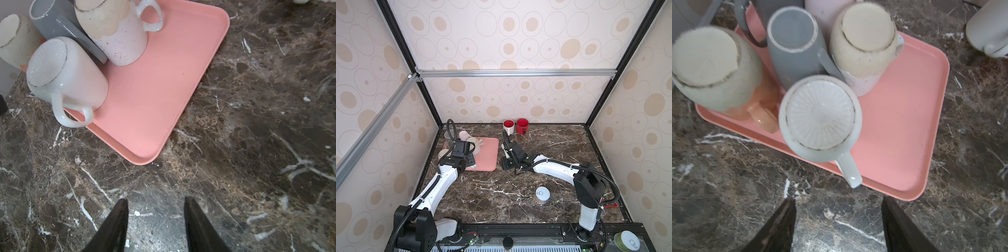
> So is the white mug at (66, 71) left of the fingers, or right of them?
Left, judging by the image.
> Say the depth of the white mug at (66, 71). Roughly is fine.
That's 0.18 m.
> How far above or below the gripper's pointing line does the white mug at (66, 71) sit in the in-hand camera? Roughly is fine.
Looks like 0.06 m up.
